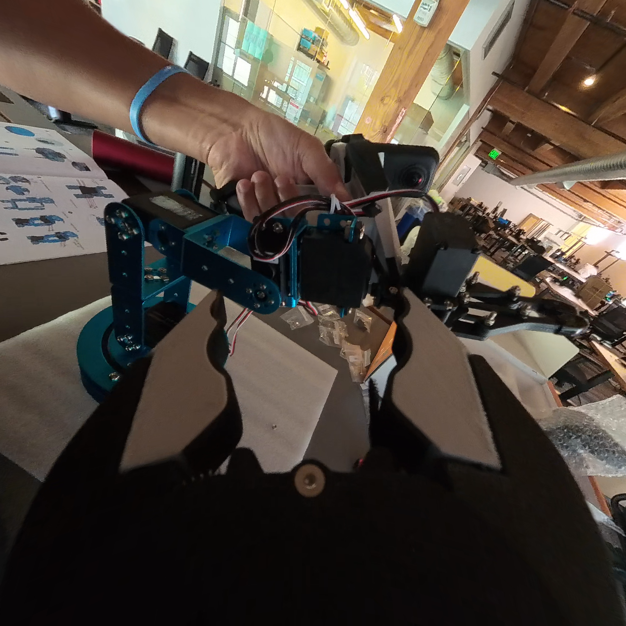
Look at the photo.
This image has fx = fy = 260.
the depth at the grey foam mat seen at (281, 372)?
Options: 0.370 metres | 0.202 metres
0.370 metres
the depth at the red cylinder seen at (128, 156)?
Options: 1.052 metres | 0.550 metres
0.550 metres
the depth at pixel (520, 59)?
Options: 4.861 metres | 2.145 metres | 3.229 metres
4.861 metres
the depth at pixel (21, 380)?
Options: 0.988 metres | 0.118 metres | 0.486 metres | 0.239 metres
0.239 metres
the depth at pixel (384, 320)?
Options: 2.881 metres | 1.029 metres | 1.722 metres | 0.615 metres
0.615 metres
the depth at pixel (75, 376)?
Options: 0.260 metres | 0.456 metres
0.260 metres
